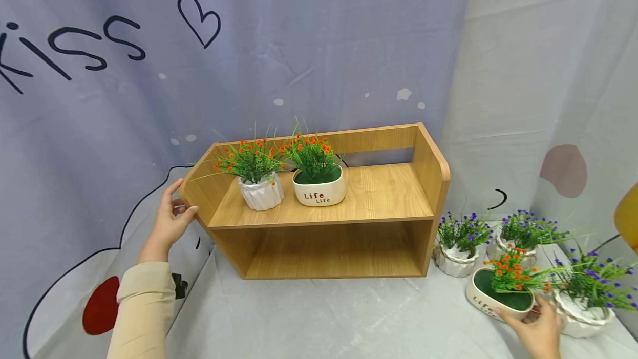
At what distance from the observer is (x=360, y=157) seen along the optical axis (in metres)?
0.65

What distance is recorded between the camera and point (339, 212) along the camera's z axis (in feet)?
1.74

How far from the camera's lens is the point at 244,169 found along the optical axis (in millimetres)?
508

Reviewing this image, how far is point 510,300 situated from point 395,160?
1.362 ft

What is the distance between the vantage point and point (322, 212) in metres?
0.54

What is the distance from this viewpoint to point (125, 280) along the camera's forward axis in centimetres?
36.4

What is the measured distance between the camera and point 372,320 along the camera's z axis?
0.58 meters

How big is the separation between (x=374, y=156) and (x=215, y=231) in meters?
0.44

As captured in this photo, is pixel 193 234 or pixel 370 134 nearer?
pixel 370 134

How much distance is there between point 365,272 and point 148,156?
646mm

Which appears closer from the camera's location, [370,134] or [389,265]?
[370,134]

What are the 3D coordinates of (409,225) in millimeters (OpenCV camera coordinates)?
(285, 158, 785)

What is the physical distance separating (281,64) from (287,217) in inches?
13.88

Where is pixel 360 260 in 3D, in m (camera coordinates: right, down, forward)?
(0.117, 0.254, 0.710)

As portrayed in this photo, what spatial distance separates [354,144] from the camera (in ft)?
1.97

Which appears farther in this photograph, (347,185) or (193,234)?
(193,234)

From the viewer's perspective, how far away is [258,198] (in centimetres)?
54.6

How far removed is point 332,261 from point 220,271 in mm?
343

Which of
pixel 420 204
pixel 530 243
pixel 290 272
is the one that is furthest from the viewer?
pixel 290 272

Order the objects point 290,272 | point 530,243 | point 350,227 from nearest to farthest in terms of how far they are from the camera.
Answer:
1. point 530,243
2. point 290,272
3. point 350,227

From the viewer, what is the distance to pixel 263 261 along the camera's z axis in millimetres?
753

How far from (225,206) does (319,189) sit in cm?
24.7

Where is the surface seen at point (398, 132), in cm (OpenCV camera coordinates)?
(18.0, -11.7, 57.2)
